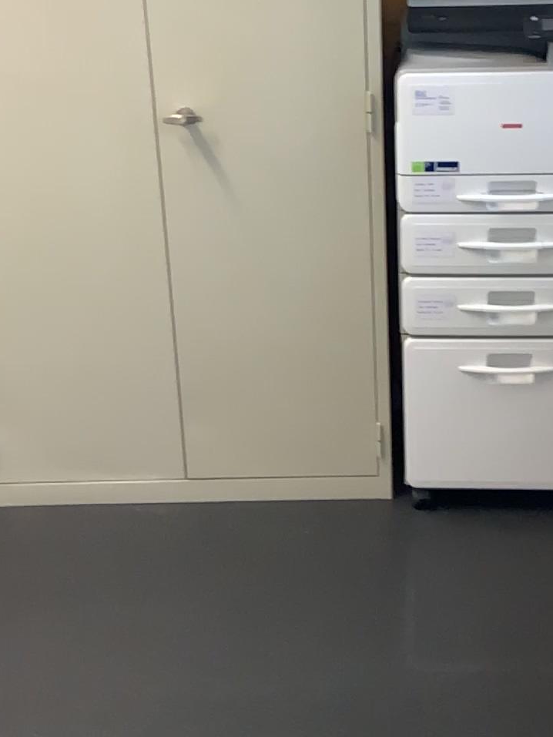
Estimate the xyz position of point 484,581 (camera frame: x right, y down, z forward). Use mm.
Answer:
(448, 454, 2660)

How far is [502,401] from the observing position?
280 cm

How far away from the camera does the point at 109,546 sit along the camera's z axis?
2.89 metres

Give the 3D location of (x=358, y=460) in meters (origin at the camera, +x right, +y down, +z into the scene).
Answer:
(0.20, 0.22, 2.98)

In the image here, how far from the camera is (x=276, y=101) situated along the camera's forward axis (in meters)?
2.65

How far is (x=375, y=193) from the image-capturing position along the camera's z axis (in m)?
2.78

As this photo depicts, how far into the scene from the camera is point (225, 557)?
9.25 ft

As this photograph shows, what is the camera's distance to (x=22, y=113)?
2.71 m

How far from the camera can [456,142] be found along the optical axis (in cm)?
257

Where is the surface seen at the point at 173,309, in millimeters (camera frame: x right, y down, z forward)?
(-237, -137, 2867)

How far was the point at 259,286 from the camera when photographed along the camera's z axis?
2.82 meters

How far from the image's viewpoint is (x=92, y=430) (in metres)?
3.02
